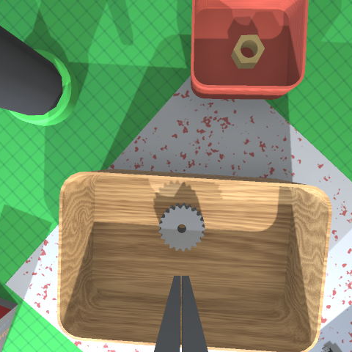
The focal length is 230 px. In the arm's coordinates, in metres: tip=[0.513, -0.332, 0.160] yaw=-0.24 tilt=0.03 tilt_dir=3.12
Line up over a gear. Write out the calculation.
Gear: at (180, 233)
Going straight down, the gripper lands at: (184, 232)
Gap right in the image ≈ -0.005 m
Gap up in the image ≈ -0.001 m
Image right, in the arm's axes = (cos(yaw), sin(yaw)) = (cos(-0.24), sin(-0.24)) = (0.971, -0.238)
Image up, in the arm's axes = (-sin(yaw), cos(yaw)) = (0.238, 0.971)
Move = gap right × image right + gap up × image up = -0.005 × (0.971, -0.238) + (-0.001) × (0.238, 0.971) = (-0.005, 0.000) m
Goal = tip + move = (0.513, -0.332) + (-0.005, 0.000) = (0.508, -0.332) m
Length of the move = √((-0.005)² + 0.000²) = 0.005 m
Lined up to begin with (within 0.02 m)? 0.005 < 0.02, so yes
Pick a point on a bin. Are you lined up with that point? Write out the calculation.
Bin: at (229, 271)
Going straight down, the gripper lands at: (184, 232)
Gap right in the image ≈ 0.060 m
Gap up in the image ≈ -0.059 m
Image right, in the arm's axes = (cos(yaw), sin(yaw)) = (cos(-0.24), sin(-0.24)) = (0.971, -0.238)
Image up, in the arm's axes = (-sin(yaw), cos(yaw)) = (0.238, 0.971)
Move = gap right × image right + gap up × image up = 0.060 × (0.971, -0.238) + (-0.059) × (0.238, 0.971) = (0.044, -0.072) m
Goal = tip + move = (0.513, -0.332) + (0.044, -0.072) = (0.557, -0.404) m
Length of the move = √(0.044² + (-0.072)²) = 0.084 m
Lined up (within 0.02 m)? 0.084 ≥ 0.02, so no
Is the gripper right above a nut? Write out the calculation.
Nut: at (252, 45)
Going straight down, the gripper lands at: (184, 232)
Gap right in the image ≈ 0.083 m
Gap up in the image ≈ 0.229 m
Image right, in the arm's axes = (cos(yaw), sin(yaw)) = (cos(-0.24), sin(-0.24)) = (0.971, -0.238)
Image up, in the arm's axes = (-sin(yaw), cos(yaw)) = (0.238, 0.971)
Move = gap right × image right + gap up × image up = 0.083 × (0.971, -0.238) + 0.229 × (0.238, 0.971) = (0.135, 0.203) m
Goal = tip + move = (0.513, -0.332) + (0.135, 0.203) = (0.648, -0.129) m
Length of the move = √(0.135² + 0.203²) = 0.244 m
Lined up (within 0.02 m)? 0.244 ≥ 0.02, so no
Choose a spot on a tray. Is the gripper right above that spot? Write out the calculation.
Tray: at (223, 36)
Going straight down, the gripper lands at: (184, 232)
Gap right in the image ≈ 0.048 m
Gap up in the image ≈ 0.245 m
Image right, in the arm's axes = (cos(yaw), sin(yaw)) = (cos(-0.24), sin(-0.24)) = (0.971, -0.238)
Image up, in the arm's axes = (-sin(yaw), cos(yaw)) = (0.238, 0.971)
Move = gap right × image right + gap up × image up = 0.048 × (0.971, -0.238) + 0.245 × (0.238, 0.971) = (0.105, 0.226) m
Goal = tip + move = (0.513, -0.332) + (0.105, 0.226) = (0.618, -0.106) m
Length of the move = √(0.105² + 0.226²) = 0.249 m
Lined up (within 0.02 m)? 0.249 ≥ 0.02, so no
